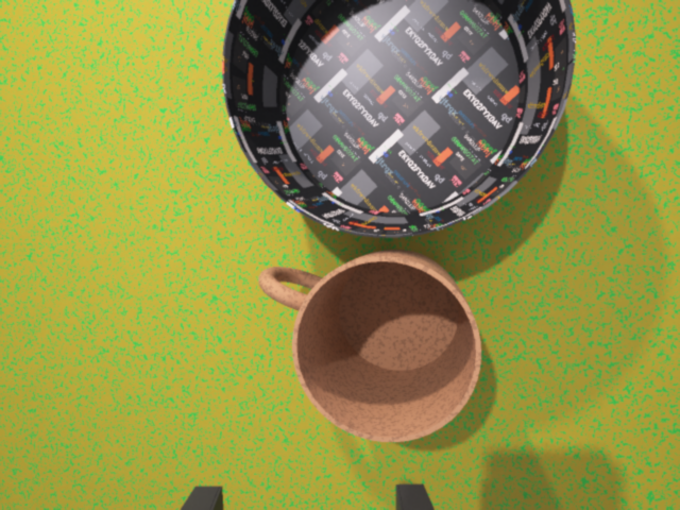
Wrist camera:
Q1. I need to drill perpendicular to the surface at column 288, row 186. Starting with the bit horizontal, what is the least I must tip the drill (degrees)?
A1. 8

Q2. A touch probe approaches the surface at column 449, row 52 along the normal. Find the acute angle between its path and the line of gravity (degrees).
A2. 0

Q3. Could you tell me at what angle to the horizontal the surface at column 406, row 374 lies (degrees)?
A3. 85

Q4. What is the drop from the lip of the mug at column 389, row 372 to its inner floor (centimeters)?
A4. 10.0

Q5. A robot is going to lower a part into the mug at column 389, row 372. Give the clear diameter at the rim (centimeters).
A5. 9.0

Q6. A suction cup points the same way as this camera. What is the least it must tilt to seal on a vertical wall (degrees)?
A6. 78

